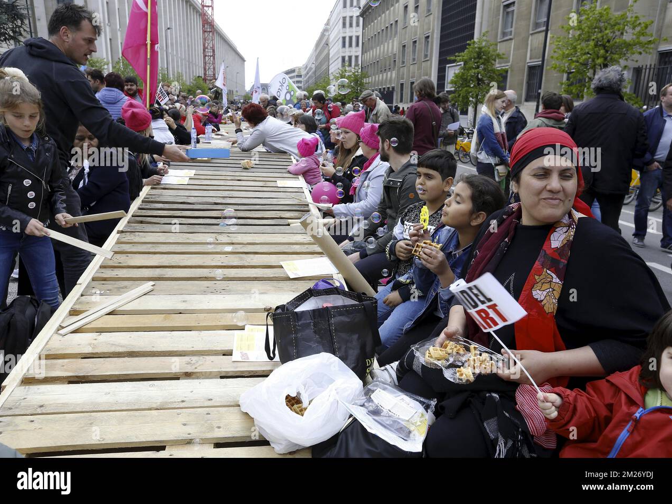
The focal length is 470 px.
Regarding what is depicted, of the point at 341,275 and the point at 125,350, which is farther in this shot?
the point at 341,275

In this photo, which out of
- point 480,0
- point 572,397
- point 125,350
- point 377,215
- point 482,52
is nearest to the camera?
point 572,397

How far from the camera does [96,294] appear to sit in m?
2.68

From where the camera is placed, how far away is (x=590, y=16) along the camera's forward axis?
1356 centimetres

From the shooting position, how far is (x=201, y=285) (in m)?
2.92

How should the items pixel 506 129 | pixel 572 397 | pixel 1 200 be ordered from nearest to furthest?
pixel 572 397
pixel 1 200
pixel 506 129

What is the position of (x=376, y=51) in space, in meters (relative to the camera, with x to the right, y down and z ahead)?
(4.74, -23.33, 54.86)

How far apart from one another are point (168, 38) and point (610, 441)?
73.1m

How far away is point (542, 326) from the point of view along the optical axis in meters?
1.78

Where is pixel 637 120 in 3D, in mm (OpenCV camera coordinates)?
(3220, -1409, 5051)

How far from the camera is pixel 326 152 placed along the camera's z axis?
349 inches

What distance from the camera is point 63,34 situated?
3.67m

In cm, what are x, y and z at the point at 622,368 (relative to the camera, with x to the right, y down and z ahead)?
(103, 42, 170)

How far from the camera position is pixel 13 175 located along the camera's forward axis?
120 inches

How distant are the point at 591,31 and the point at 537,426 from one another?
599 inches

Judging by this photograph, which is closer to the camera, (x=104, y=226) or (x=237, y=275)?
(x=237, y=275)

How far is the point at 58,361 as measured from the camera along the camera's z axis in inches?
82.2

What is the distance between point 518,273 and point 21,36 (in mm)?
30741

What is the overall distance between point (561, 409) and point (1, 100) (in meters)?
3.42

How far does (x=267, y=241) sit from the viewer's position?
3.73m

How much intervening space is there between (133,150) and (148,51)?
10.8ft

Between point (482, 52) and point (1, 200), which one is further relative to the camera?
point (482, 52)
